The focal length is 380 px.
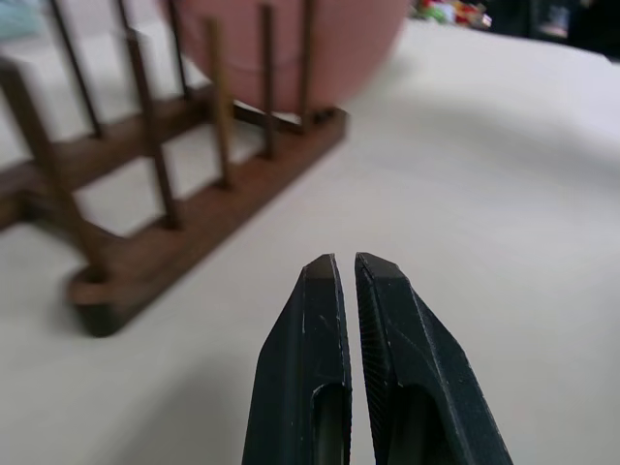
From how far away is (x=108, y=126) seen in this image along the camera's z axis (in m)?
0.24

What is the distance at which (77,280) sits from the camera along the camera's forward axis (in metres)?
0.14

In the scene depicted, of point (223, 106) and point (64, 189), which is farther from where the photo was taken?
point (223, 106)

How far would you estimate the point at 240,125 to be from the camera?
278 millimetres

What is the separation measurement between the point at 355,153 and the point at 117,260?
169 millimetres

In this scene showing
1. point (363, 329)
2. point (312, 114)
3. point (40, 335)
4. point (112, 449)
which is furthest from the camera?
point (312, 114)

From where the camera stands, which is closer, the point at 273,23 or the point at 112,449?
the point at 112,449

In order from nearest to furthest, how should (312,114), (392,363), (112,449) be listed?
(392,363), (112,449), (312,114)

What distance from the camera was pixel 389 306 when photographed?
0.07 metres

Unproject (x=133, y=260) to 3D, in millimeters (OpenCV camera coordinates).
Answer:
(-70, 10, 152)

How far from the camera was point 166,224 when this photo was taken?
0.547ft

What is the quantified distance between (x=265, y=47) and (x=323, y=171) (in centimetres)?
8.6

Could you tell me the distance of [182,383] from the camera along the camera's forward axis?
13.3cm

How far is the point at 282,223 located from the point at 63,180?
0.353ft

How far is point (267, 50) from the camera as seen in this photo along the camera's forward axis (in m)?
0.18

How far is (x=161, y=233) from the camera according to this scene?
6.49 inches

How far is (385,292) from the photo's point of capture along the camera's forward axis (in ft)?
0.25

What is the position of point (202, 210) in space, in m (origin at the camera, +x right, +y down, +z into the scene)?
(-0.050, -0.011, 0.179)

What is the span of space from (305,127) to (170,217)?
111 mm

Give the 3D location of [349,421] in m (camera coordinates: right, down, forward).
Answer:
(0.007, 0.032, 0.064)

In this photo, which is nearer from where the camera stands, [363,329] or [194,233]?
[363,329]

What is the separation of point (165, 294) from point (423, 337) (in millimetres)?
125

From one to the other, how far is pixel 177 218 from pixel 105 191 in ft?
0.26
